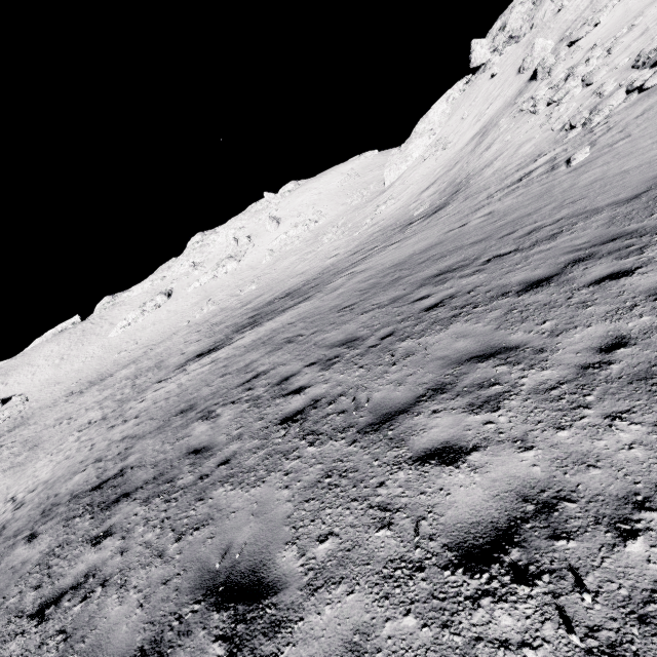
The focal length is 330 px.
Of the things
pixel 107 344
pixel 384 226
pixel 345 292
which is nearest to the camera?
pixel 345 292

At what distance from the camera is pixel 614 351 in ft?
11.9

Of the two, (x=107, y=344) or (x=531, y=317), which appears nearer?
(x=531, y=317)

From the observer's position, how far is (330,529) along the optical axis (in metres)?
3.25

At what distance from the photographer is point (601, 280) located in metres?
5.10

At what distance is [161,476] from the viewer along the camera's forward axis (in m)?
6.55

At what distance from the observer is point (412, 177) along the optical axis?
136ft

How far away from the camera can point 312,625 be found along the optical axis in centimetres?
251

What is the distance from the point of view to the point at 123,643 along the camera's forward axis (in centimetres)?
321

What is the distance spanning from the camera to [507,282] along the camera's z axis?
6848 mm

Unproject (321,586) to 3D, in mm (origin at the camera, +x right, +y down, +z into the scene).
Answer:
(-56, 2164, 2754)

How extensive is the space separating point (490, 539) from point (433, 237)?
1686cm

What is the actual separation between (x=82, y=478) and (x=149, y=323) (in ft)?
175

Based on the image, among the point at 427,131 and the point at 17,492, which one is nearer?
the point at 17,492

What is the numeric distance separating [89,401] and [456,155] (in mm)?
45885

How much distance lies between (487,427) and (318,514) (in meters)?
2.01

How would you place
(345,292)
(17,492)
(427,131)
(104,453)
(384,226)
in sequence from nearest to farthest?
1. (104,453)
2. (345,292)
3. (17,492)
4. (384,226)
5. (427,131)

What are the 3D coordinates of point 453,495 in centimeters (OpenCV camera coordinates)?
(112, 150, 295)

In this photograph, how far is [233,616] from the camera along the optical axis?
2887 millimetres

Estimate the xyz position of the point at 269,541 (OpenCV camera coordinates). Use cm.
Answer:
(-63, 226, 349)

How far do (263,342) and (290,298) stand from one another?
12.6 m

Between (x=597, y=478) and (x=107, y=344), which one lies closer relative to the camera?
(x=597, y=478)

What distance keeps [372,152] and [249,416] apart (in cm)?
7229
